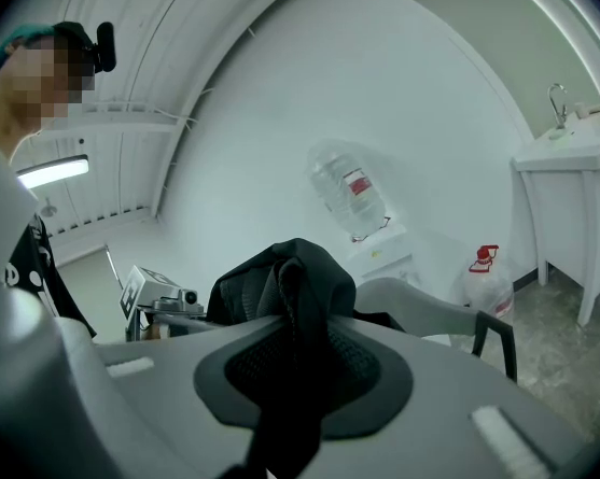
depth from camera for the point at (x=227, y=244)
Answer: 171.6 centimetres
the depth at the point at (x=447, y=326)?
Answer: 38.9 centimetres
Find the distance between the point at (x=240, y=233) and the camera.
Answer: 155.9 centimetres
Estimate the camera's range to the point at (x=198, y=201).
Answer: 179.5 centimetres
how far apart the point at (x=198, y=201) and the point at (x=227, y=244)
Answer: 68.0 centimetres
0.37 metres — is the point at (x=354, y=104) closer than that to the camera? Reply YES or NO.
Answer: NO
